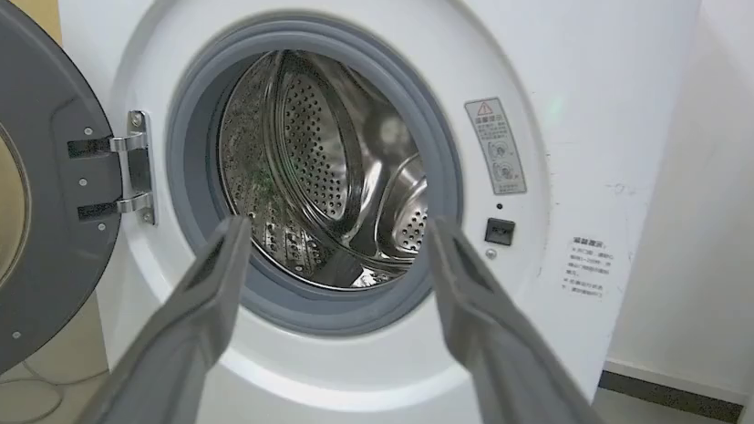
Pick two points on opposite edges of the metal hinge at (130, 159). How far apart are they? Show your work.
Real size ≈ 11.3 cm
Edge pixels: (127, 115), (135, 212)
Size in pixels = √((135 - 127)² + (212 - 115)²) = 97 px
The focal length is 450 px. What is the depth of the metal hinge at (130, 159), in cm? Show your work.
Depth = focal length · real size / size in pixels = 450 · 11.3 / 97 = 52.4 cm
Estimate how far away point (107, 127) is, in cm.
49.2
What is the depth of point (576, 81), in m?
0.312
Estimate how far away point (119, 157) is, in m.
0.505
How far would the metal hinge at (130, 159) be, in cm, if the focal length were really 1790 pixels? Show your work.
Depth = focal length · real size / size in pixels = 1790 · 11.3 / 97 = 208.5 cm
